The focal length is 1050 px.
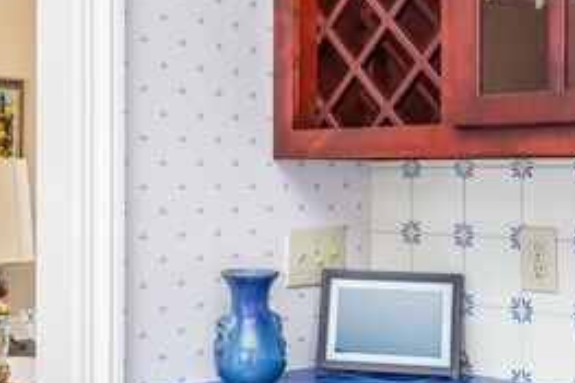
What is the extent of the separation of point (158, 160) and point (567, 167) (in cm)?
73

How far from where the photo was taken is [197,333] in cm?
193

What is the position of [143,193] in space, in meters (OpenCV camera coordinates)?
(-0.26, 0.00, 1.85)

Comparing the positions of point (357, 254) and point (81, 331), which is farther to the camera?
point (357, 254)

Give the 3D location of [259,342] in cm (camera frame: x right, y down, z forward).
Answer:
(-5, 26, 183)

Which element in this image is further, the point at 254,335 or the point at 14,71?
the point at 14,71

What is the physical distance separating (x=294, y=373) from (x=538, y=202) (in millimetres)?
569

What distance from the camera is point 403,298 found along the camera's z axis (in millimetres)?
2036

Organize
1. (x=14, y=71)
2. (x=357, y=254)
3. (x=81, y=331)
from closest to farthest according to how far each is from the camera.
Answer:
1. (x=81, y=331)
2. (x=357, y=254)
3. (x=14, y=71)

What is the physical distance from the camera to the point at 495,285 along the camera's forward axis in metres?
2.01

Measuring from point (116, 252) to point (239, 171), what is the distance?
1.09ft

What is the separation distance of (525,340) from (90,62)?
936 millimetres

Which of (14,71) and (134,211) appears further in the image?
(14,71)

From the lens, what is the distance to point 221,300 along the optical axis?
6.48 feet

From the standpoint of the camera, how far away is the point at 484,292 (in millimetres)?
2025

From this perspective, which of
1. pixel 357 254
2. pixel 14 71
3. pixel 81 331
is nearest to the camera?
pixel 81 331

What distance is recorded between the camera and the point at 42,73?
1.84 meters

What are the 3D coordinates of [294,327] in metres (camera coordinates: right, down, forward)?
(0.01, 0.27, 2.09)

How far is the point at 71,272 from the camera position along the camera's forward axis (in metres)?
1.76

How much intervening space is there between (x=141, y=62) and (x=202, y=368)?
0.57 metres

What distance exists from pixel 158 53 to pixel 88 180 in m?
0.27

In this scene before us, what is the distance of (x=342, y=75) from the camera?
2.00m

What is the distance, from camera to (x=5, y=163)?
316 cm
